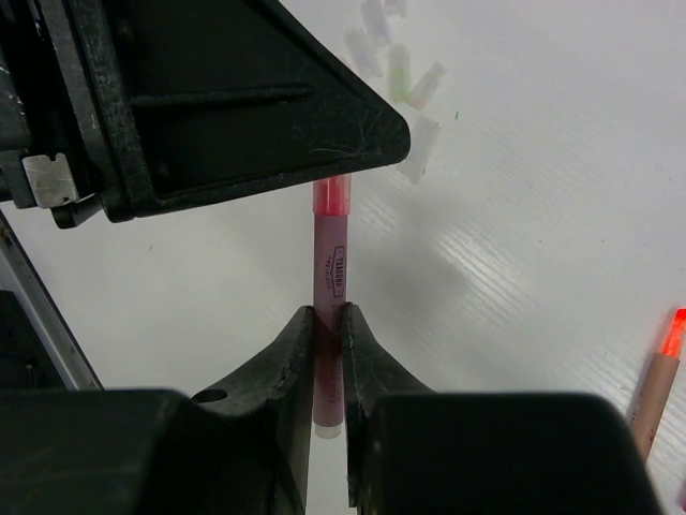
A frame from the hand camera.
Operator: Estimate how far from the lens the surface at column 399, row 120 is. Give it in cm. Leave out the unit.
Robot: 12.8
Operator: From this vantage point, how far off is the surface at column 414, row 293 (cm)? Leave out the unit.
Robot: 26.6
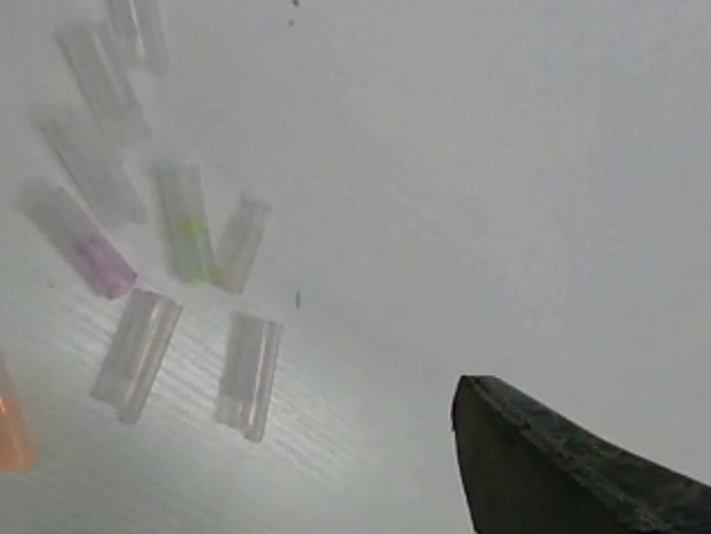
Operator: Estimate how far from the lens the surface at column 354, row 136 is. Give it in cm. Leave out the unit.
Robot: 33.5
Operator: From this vantage point, how far off is the surface at column 109, row 252 (cm)? Leave out the unit.
Robot: 28.2
